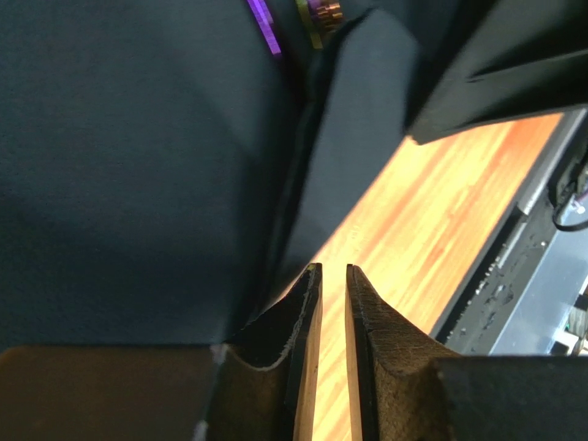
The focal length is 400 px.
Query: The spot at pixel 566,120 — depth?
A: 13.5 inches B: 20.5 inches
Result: A
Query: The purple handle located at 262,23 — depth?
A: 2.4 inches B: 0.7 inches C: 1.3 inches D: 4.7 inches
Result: D
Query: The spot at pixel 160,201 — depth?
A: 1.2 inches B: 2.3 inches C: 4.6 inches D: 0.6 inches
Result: C
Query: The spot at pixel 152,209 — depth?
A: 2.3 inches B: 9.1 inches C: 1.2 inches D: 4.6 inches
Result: D
